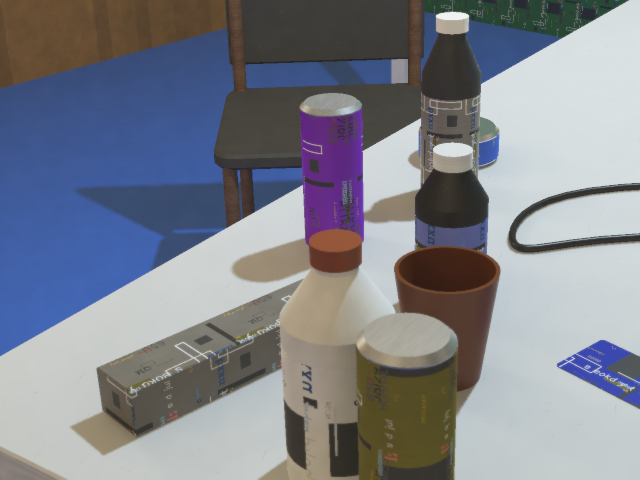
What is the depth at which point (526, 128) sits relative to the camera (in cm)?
122.6

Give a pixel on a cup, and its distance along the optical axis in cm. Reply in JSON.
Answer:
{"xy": [452, 306], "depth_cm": 70.6}

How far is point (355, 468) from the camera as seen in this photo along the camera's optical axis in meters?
0.633

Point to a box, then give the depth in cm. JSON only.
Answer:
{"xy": [194, 365], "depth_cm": 72.4}

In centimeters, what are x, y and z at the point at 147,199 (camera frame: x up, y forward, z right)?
(11.3, 298.6, -48.0)

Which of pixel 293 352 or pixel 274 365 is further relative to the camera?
pixel 274 365

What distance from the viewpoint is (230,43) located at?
7.534 ft

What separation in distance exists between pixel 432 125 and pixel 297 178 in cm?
209.0

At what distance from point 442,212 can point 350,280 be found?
0.219 metres

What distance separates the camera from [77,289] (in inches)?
98.93

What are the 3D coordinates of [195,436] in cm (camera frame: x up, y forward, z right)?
(-13.0, 71.0, -8.2)

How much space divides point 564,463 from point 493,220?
36.7 cm

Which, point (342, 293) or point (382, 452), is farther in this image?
point (342, 293)

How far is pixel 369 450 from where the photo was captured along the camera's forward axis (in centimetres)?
57.0

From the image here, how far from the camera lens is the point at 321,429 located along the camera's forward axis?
0.622 metres

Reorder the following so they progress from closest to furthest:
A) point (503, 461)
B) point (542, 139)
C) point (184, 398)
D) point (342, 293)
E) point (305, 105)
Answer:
point (342, 293)
point (503, 461)
point (184, 398)
point (305, 105)
point (542, 139)

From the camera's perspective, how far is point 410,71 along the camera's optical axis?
2.317 m

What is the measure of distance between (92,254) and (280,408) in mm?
2020

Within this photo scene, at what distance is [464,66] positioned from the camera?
0.984 metres
